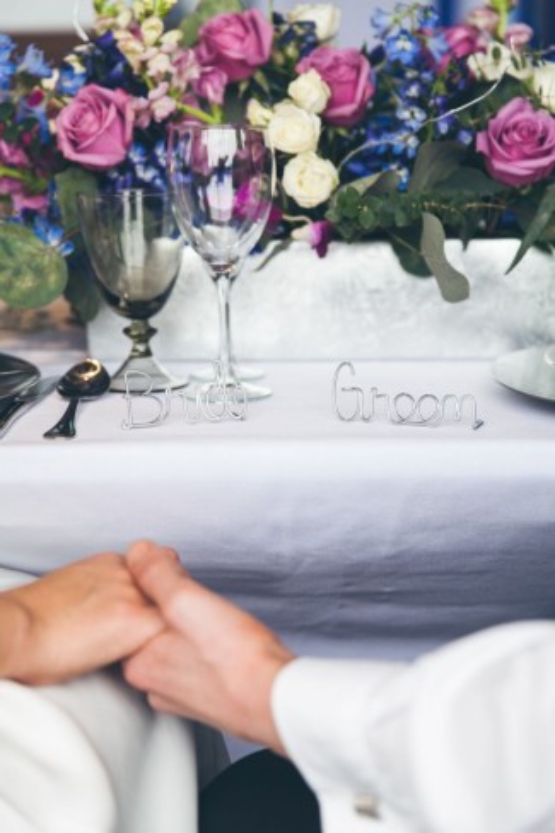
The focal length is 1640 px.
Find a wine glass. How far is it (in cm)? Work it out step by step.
Position in the image: (222, 207)
Edge pixels: (216, 125), (250, 398)
Span in the image = √((250 − 216)² + (398 − 125)²) = 275 px
Real span ≈ 19.9 cm
Depth = focal length × real span ÷ span in the image = 1640 × 19.9 ÷ 275 = 118.7 cm
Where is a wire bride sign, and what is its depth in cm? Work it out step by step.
Position in the image: (192, 410)
Edge pixels: (125, 401), (246, 400)
Span in the image = √((246 − 125)² + (401 − 400)²) = 121 px
Real span ≈ 8.7 cm
Depth = focal length × real span ÷ span in the image = 1640 × 8.7 ÷ 121 = 117.9 cm
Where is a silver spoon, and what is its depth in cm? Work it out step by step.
Position in the image: (75, 391)
Edge pixels: (52, 439), (96, 359)
Span in the image = √((96 − 52)² + (439 − 359)²) = 91 px
Real span ≈ 6.8 cm
Depth = focal length × real span ÷ span in the image = 1640 × 6.8 ÷ 91 = 122.5 cm
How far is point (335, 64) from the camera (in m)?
1.350
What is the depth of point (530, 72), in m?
1.395
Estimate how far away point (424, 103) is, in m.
1.379
